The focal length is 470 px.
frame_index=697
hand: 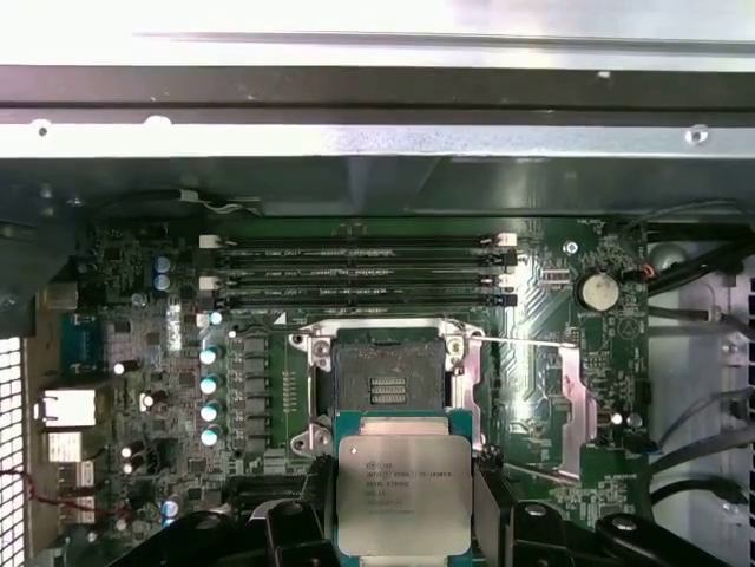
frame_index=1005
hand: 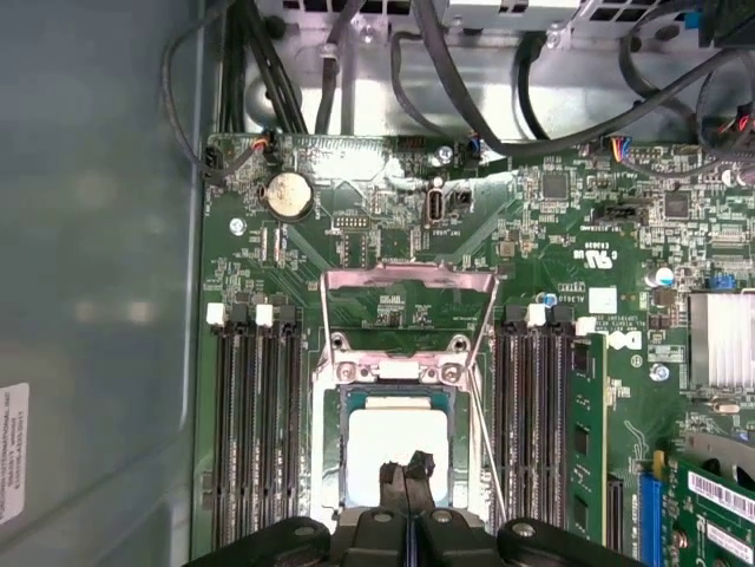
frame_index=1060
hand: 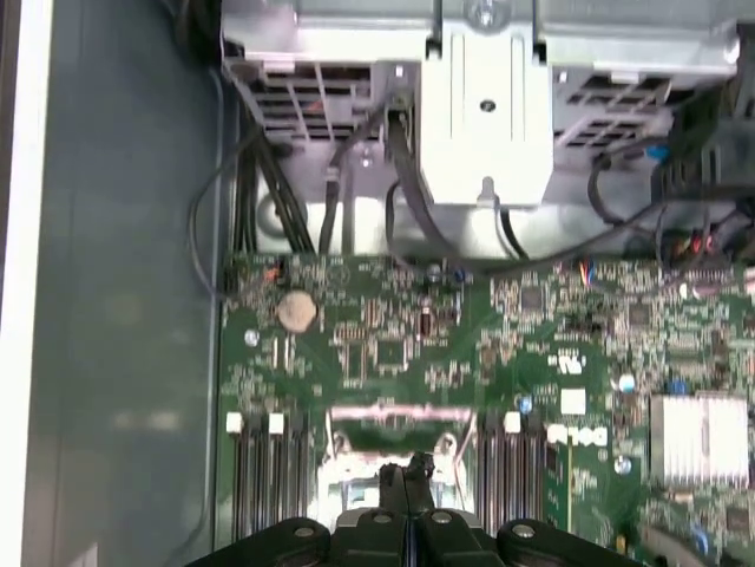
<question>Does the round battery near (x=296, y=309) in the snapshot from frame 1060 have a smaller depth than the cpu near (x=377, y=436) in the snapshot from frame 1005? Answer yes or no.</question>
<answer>No.</answer>
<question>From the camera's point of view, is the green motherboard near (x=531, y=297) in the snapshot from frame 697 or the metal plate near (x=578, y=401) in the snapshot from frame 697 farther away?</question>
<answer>The green motherboard.</answer>
